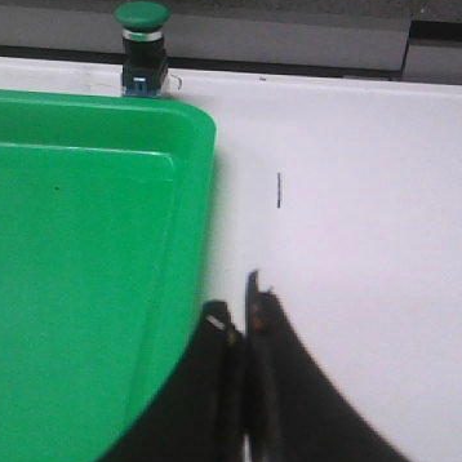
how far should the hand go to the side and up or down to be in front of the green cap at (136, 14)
0.070 meters left, 0.020 meters up.

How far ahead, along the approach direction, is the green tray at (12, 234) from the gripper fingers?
0.218 meters.

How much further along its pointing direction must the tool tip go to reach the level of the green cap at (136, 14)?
0.346 meters.

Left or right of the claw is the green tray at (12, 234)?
Left.

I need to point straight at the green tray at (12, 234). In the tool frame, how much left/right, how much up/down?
0.125 meters left, 0.083 meters down.

